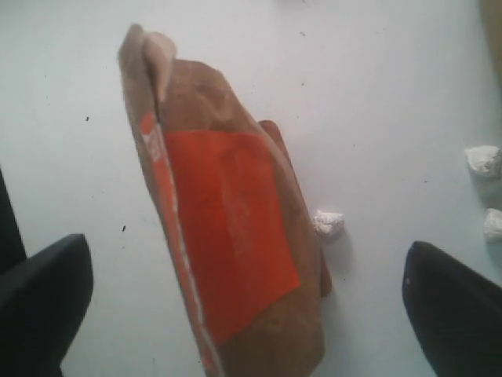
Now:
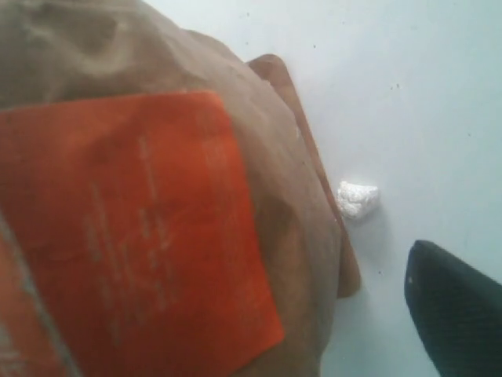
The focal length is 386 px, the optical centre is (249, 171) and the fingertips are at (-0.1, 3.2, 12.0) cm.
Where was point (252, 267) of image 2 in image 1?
[282, 239]
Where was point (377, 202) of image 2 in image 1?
[343, 225]
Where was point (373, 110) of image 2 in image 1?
[338, 161]
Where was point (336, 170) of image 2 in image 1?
[313, 201]
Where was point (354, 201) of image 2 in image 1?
[327, 223]
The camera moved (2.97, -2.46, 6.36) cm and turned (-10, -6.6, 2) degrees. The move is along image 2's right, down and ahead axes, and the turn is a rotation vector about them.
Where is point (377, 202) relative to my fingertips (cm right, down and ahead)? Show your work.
In image 1: (343, 225)
Lens distortion: small
With the camera's turn undone = (343, 225) rotated by (10, 6.6, -2) degrees = (391, 154)
Disparity in y = 154 - 202 = -48 px
Pixels from centre = 154 - 171 = -17 px
Depth = (focal length * move down - pixels from centre * move ahead) / disparity = (386 * (-2.46) - (-17) * 6.36) / (-48) = (-949.56 - (-108.12)) / (-48) = -841.44 / (-48) = 17.5 cm
Right of the camera = (x - centre x) * depth / focal length = (377 - 249) * 17.5 / 386 = 5.8 cm
Down from the camera = (y - centre y) * depth / focal length = (202 - 171) * 17.5 / 386 = 1.4 cm
From the fingertips = (right, down, depth) - fingertips = (5.8, 1.4, 17.5) - (-0.1, 3.2, 12.0) = (5.9, -1.8, 5.5) cm
Would closing now pinch that exact spot? no
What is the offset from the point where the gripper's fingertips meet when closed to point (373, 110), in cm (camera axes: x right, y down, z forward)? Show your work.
In image 1: (338, 161)
Lens distortion: small
With the camera's turn undone = (338, 161) rotated by (10, 6.6, -2) degrees = (387, 87)
Disparity in y = 87 - 110 = -23 px
Pixels from centre = 87 - 171 = -84 px
Depth = (focal length * move down - pixels from centre * move ahead) / disparity = (386 * (-2.46) - (-84) * 6.36) / (-23) = (-949.56 - (-534.24)) / (-23) = -415.32 / (-23) = 18.1 cm
Right of the camera = (x - centre x) * depth / focal length = (373 - 249) * 18.1 / 386 = 5.8 cm
Down from the camera = (y - centre y) * depth / focal length = (110 - 171) * 18.1 / 386 = -2.9 cm
From the fingertips = (right, down, depth) - fingertips = (5.8, -2.9, 18.1) - (-0.1, 3.2, 12.0) = (5.9, -6.1, 6.1) cm
Would closing now pinch that exact spot? no
